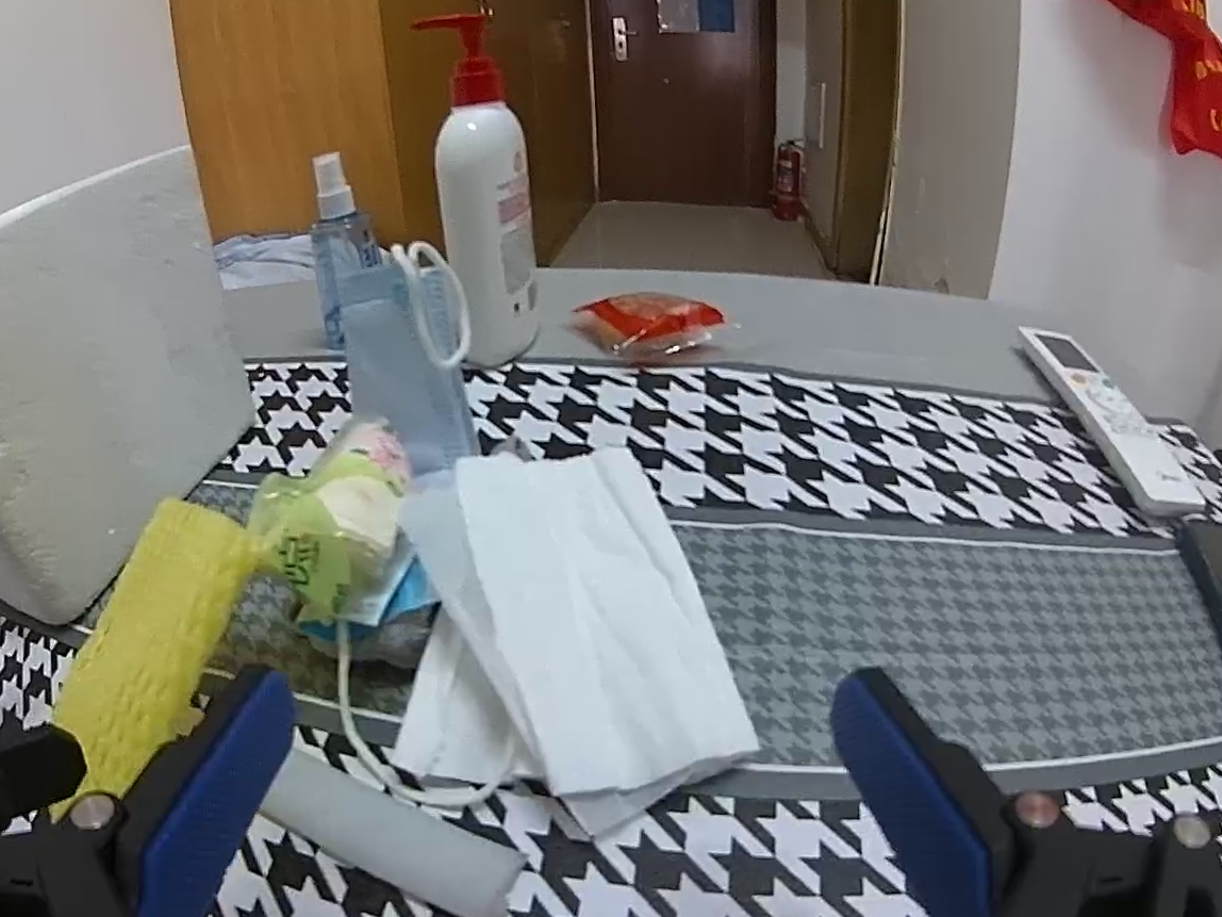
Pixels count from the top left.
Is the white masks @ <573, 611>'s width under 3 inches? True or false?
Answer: False.
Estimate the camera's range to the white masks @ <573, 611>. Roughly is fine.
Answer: 19 centimeters.
